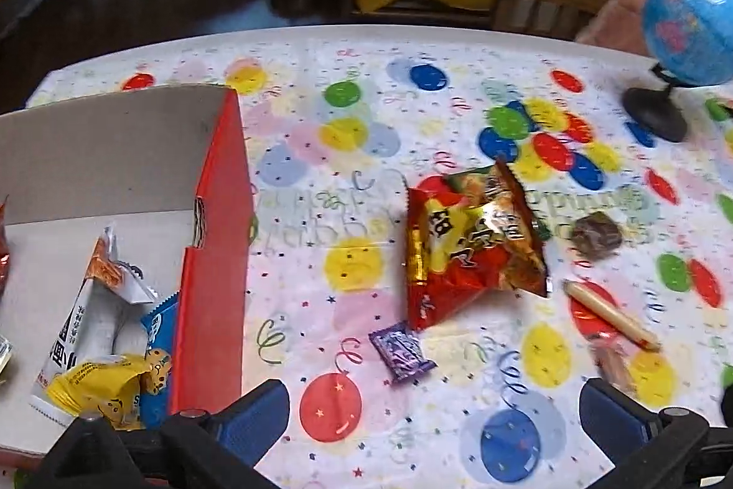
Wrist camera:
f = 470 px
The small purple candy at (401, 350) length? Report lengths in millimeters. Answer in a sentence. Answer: The span of the small purple candy at (401, 350) along its longest direction is 37 mm.
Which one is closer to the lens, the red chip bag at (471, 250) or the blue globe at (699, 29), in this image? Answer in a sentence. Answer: Of the red chip bag at (471, 250) and the blue globe at (699, 29), the lower depth value goes to the red chip bag.
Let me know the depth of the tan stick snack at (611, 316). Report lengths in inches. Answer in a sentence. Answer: From the viewpoint of this photo, the tan stick snack at (611, 316) is 13 in away.
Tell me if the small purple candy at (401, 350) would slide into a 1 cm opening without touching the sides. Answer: No.
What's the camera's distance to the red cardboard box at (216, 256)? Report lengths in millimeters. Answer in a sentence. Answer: From where the picture was taken, the red cardboard box at (216, 256) is about 218 mm away.
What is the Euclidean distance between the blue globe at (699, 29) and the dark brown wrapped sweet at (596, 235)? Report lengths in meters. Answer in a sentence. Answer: The direct distance between the blue globe at (699, 29) and the dark brown wrapped sweet at (596, 235) works out to 0.26 m.
